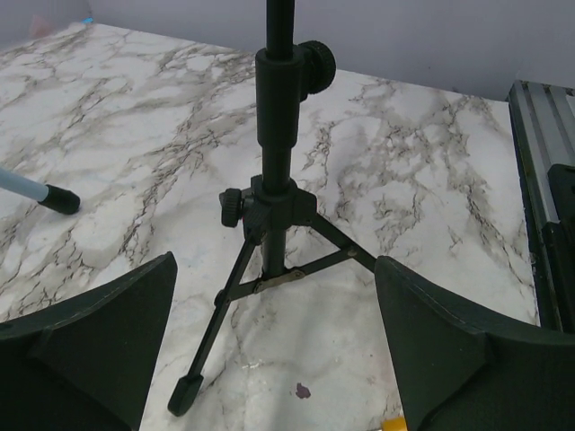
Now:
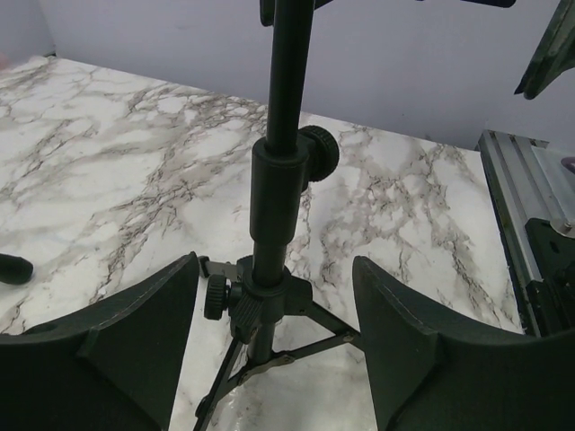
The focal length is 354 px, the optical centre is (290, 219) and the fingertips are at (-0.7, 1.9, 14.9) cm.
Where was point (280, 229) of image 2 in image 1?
[283, 131]
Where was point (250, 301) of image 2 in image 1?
[259, 206]
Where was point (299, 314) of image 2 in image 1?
[306, 225]
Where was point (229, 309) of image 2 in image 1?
[243, 217]
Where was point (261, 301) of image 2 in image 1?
[269, 206]
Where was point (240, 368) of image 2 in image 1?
[255, 278]
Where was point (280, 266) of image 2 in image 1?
[286, 173]
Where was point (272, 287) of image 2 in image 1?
[279, 194]
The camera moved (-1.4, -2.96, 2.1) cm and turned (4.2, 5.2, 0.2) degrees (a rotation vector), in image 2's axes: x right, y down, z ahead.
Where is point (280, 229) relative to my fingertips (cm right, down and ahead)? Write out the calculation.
In image 1: (283, 131)
Lens distortion: small
With the camera's turn undone = (283, 131) rotated by (-4.2, -5.2, -0.2) degrees = (251, 158)
Disparity in y = 158 − 229 = -71 px
Pixels from centre = 158 − 219 = -61 px
Depth = (focal length × move down − pixels from centre × move ahead) / disparity = (354 × (-2.96) − (-61) × 2.1) / (-71) = (-1047.84 − (-128.1)) / (-71) = -919.74 / (-71) = 13.0 cm
Right of the camera = (x − centre x) × depth / focal length = (280 − 290) × 13.0 / 354 = -0.4 cm
Down from the camera = (y − centre y) × depth / focal length = (229 − 219) × 13.0 / 354 = 0.4 cm
Offset = (right, down, depth) − fingertips = (-0.4, 0.4, 13.0) − (-0.7, 1.9, 14.9) = (0.3, -1.5, -1.9) cm
Between the fingers? no
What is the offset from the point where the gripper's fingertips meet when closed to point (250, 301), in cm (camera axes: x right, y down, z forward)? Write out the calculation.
In image 1: (259, 206)
Lens distortion: small
With the camera's turn undone = (259, 206) rotated by (-4.2, -5.2, -0.2) degrees = (226, 232)
Disparity in y = 232 − 301 = -69 px
Pixels from centre = 232 − 219 = 13 px
Depth = (focal length × move down − pixels from centre × move ahead) / disparity = (354 × (-2.96) − 13 × 2.1) / (-69) = (-1047.84 − 27.3) / (-69) = -1075.14 / (-69) = 15.6 cm
Right of the camera = (x − centre x) × depth / focal length = (250 − 290) × 15.6 / 354 = -1.8 cm
Down from the camera = (y − centre y) × depth / focal length = (301 − 219) × 15.6 / 354 = 3.6 cm
Offset = (right, down, depth) − fingertips = (-1.8, 3.6, 15.6) − (-0.7, 1.9, 14.9) = (-1.1, 1.7, 0.7) cm
Between the fingers? maybe
